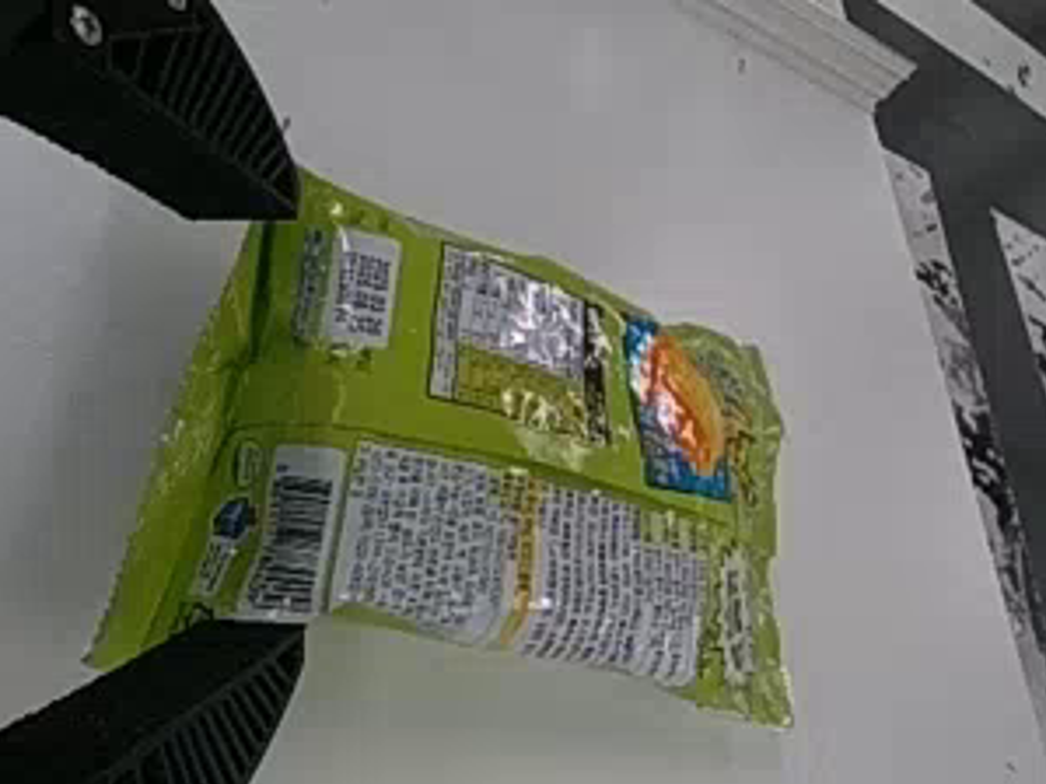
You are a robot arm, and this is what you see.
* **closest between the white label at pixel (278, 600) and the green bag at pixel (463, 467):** the white label
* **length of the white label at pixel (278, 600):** 4.4 cm
